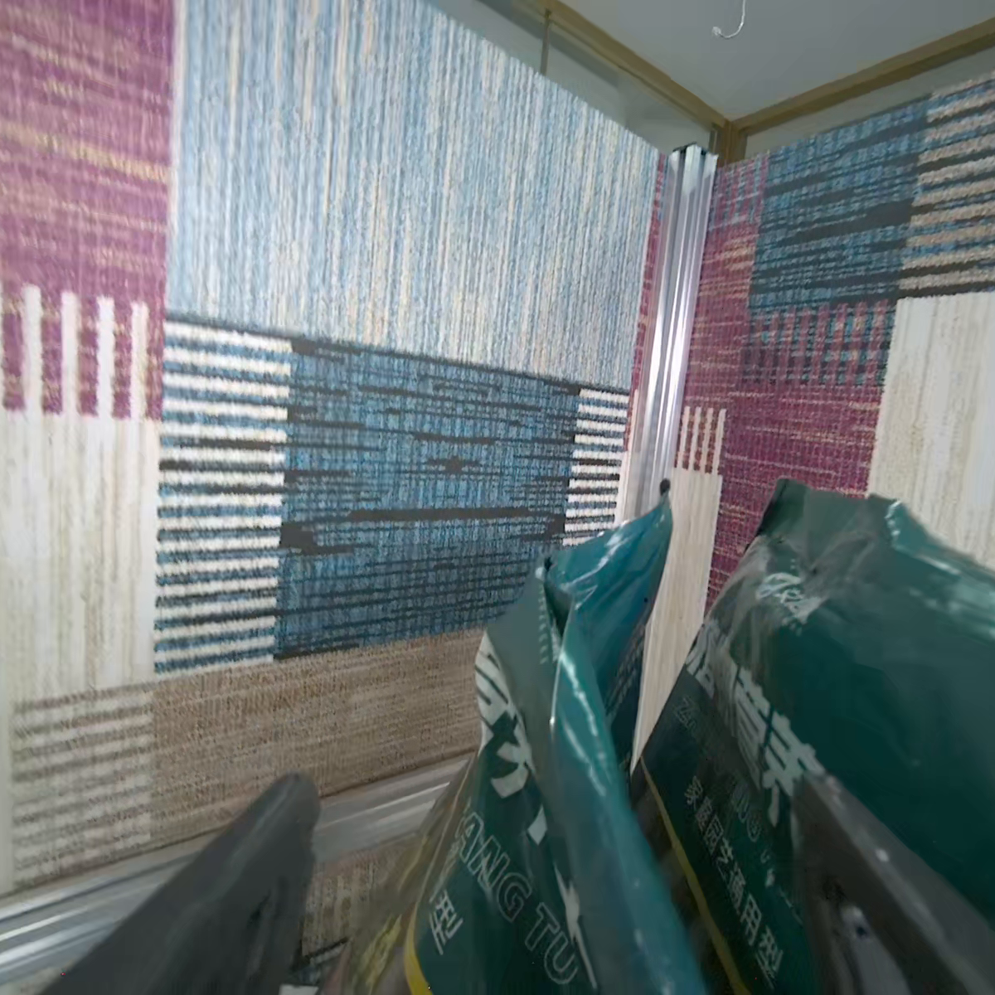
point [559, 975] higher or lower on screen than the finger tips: lower
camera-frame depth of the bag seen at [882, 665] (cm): 13.4
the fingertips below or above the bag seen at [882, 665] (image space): below
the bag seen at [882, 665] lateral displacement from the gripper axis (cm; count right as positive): +7.8
